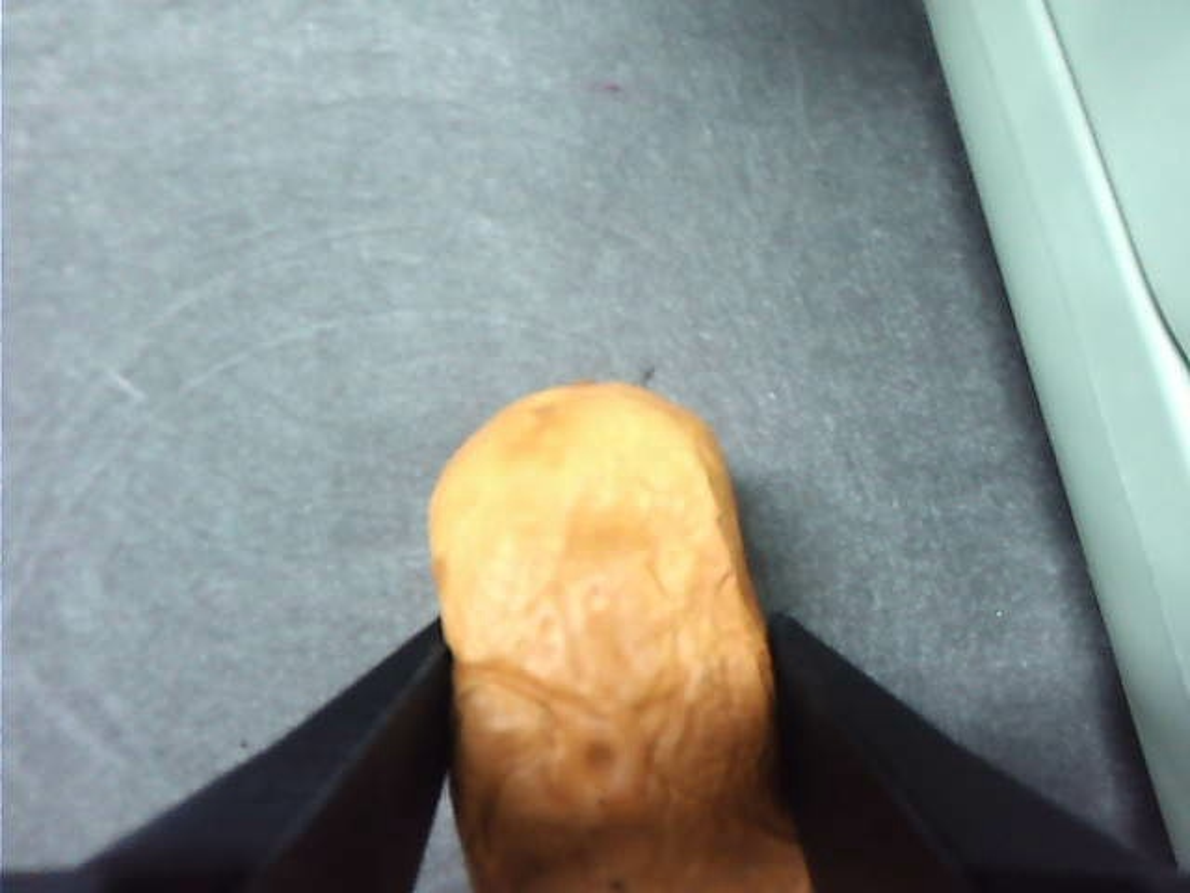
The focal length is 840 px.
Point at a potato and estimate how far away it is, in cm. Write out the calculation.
Pixel: (608, 644)
Opposite edges: (455, 677), (767, 625)
Span in the image = sqrt((767 - 455)^2 + (677 - 625)^2) = 316 px
Physical span ≈ 4.0 cm
Distance = focal length * physical span / span in the image = 840 * 4.0 / 316 = 10.6 cm
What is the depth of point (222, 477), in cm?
15.8
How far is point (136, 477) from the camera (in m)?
0.157
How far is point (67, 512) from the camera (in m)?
0.154
